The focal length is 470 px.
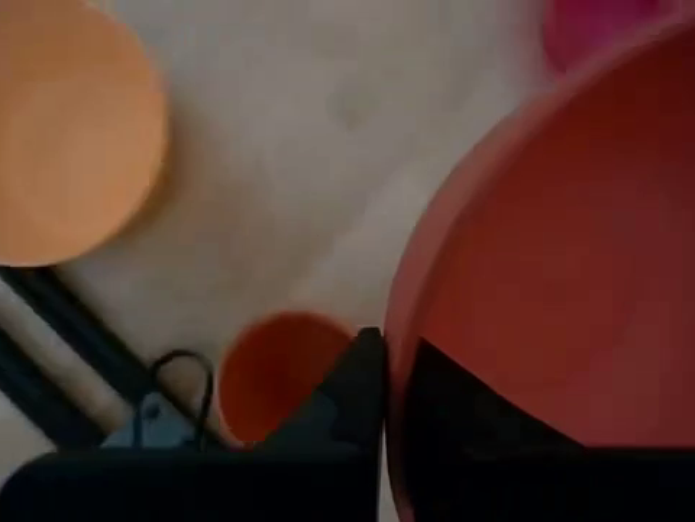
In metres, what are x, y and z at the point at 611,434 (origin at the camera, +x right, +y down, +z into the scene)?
(0.077, 0.050, 0.137)

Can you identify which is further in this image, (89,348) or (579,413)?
(89,348)

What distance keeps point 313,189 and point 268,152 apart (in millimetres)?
42

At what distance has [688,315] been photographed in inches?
5.38

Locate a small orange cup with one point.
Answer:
[270, 376]

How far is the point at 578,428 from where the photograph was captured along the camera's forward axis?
0.443ft

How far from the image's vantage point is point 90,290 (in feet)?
1.094

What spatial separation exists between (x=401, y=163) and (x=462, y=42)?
99 millimetres

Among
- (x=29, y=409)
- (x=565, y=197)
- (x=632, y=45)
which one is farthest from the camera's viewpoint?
(x=29, y=409)

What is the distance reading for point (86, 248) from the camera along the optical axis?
0.950 feet

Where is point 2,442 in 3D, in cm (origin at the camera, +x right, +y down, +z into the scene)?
(-23.8, 12.5, 31.4)

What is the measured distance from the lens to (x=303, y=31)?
0.343m

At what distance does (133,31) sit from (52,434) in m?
0.293

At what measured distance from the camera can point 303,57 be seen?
342mm

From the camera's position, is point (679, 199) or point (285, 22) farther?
point (285, 22)

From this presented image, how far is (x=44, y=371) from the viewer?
0.321 metres

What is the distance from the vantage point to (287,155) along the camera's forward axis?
33.8 centimetres

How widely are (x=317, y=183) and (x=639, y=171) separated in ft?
0.784
